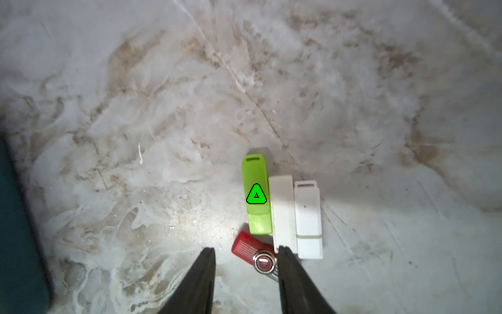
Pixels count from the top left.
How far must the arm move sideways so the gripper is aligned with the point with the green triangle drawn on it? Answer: 0.006 metres to the right
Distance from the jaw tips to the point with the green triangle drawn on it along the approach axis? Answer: 0.044 metres
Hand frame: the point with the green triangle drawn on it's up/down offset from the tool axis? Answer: 0.005 metres up
